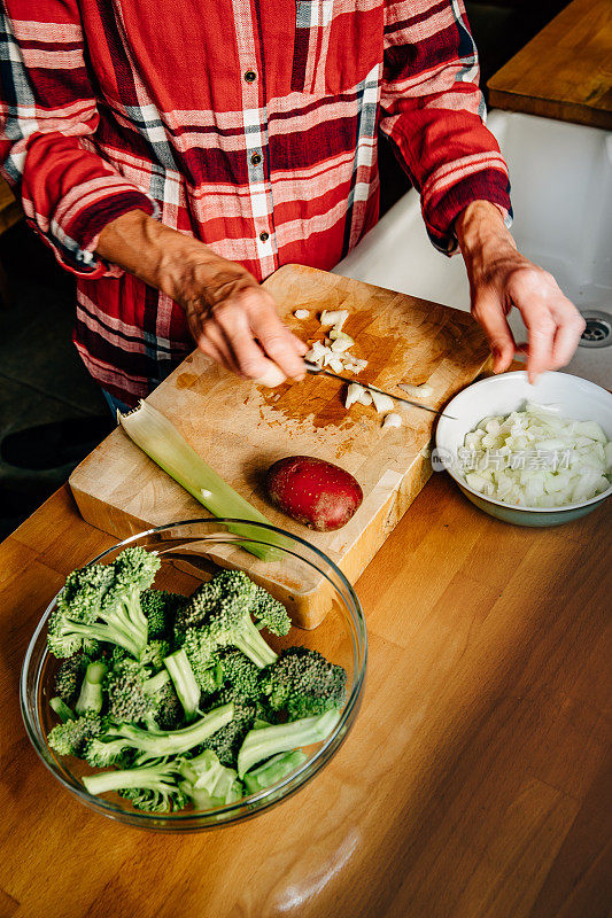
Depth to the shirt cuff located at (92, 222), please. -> ~93.6 cm
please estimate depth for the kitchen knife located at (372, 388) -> ~94.7 cm
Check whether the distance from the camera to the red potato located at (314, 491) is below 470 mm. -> no
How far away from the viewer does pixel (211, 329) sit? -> ~88.2 cm
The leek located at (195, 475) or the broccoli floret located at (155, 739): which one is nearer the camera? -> the broccoli floret
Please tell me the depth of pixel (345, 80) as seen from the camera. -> ~103.4 cm
